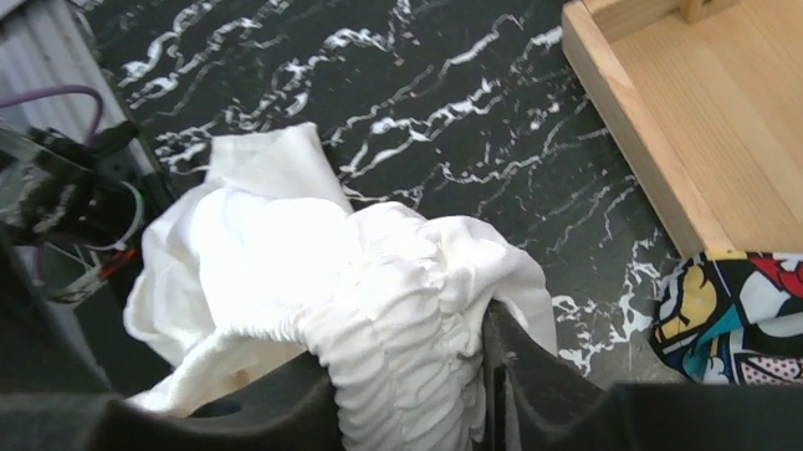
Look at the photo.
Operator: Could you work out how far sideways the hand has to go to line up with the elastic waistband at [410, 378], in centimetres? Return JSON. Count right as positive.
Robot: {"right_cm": -0.3}
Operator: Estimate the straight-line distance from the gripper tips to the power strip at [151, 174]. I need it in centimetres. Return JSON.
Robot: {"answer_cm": null}
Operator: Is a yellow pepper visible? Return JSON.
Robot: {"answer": false}
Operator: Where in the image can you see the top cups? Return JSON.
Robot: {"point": null}
